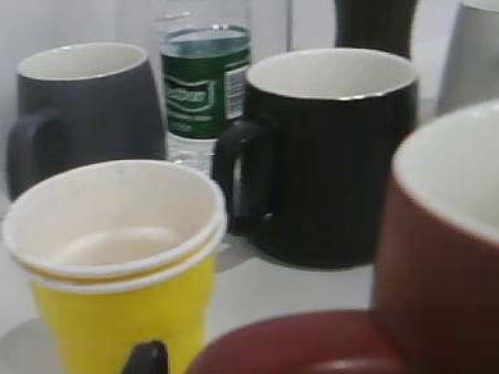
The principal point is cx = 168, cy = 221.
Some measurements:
Operator: Find the handle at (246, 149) in the camera frame (x right, y down, z forward) and report its coordinates in m.
Robot: (0.038, -0.034, 0.299)
